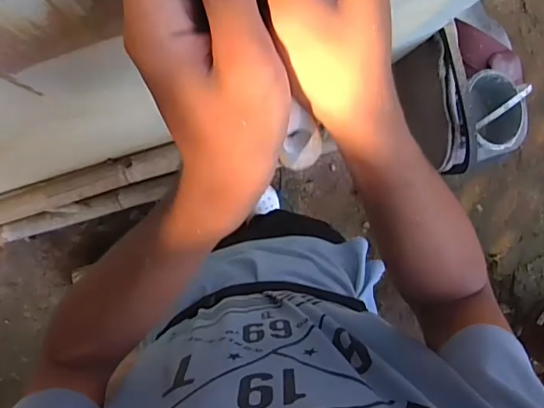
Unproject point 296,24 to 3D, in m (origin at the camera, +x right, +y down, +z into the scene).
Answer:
(0.012, -0.071, 0.184)

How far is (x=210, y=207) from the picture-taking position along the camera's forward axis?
22.9 centimetres

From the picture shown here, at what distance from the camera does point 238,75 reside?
0.185m

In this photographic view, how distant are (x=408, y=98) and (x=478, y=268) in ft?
2.194

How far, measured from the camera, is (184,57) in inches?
7.19

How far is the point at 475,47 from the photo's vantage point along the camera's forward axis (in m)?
1.199

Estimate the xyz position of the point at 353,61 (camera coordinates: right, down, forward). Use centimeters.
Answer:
(3.7, -5.9, 19.9)

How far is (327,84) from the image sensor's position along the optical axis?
0.207 m

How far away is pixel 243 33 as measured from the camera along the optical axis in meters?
0.180

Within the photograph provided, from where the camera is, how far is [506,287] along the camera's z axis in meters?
1.820

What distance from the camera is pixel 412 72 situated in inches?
36.22

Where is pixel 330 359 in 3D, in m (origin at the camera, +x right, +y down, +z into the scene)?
(0.052, 0.121, 0.367)

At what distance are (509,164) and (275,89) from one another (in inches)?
77.05

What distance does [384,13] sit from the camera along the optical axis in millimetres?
198
